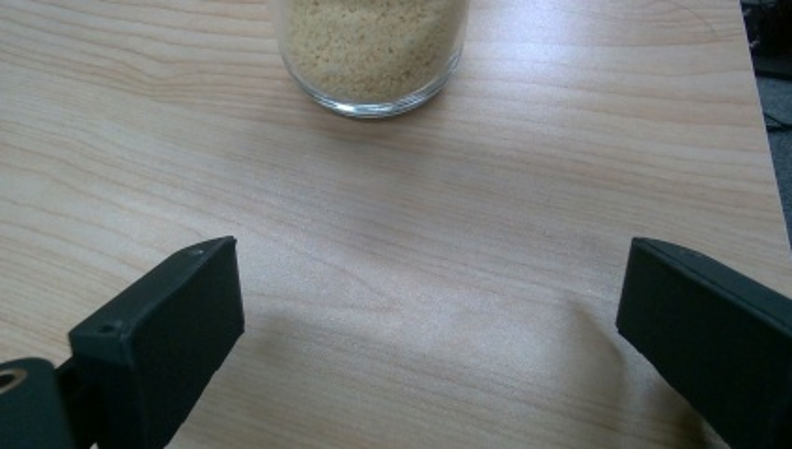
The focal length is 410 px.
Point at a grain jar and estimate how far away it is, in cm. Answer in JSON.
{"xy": [370, 51], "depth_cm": 11.0}
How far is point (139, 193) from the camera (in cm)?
12.4
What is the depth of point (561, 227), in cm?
11.6
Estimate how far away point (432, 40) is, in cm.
11.2
